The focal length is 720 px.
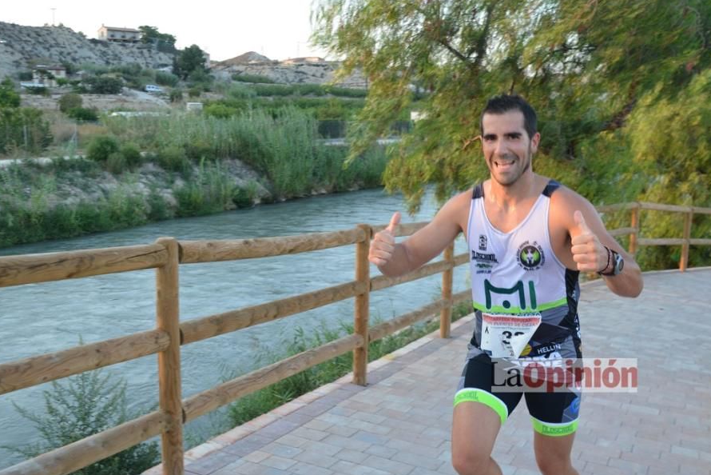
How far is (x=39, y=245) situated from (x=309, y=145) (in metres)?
13.4

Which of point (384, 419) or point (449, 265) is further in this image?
point (449, 265)

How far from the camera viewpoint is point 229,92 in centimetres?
6329

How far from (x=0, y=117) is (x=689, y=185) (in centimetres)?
2265

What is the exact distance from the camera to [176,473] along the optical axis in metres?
3.67

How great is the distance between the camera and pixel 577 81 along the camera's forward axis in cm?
988

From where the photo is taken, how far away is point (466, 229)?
124 inches

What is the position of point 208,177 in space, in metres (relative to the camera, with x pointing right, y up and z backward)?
(-5.26, 2.16, -25.76)

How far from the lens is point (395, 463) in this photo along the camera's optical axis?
4133 mm

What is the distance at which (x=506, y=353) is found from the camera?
9.65 ft

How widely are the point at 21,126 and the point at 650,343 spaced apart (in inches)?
899

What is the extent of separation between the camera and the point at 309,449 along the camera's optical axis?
4.27m

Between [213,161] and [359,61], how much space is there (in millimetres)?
17950

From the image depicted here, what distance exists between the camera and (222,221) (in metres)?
23.0

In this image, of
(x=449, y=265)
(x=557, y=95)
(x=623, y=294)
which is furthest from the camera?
(x=557, y=95)

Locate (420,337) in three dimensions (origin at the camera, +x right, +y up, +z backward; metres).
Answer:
(0.69, -1.06, -7.68)

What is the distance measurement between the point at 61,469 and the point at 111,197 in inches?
783

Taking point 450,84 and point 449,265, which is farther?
point 450,84

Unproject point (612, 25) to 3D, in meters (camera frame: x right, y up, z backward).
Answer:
(3.12, 2.58, -8.82)

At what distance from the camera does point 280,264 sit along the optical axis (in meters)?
16.5

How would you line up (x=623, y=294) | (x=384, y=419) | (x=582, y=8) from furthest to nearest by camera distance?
(x=582, y=8), (x=384, y=419), (x=623, y=294)

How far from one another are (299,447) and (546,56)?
692 centimetres
